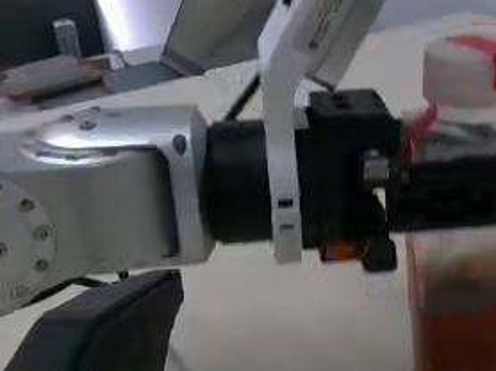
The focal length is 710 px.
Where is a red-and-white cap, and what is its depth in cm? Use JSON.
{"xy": [473, 72], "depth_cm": 24.8}
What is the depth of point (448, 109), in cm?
25.9
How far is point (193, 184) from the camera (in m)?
0.253
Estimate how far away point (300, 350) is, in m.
0.357
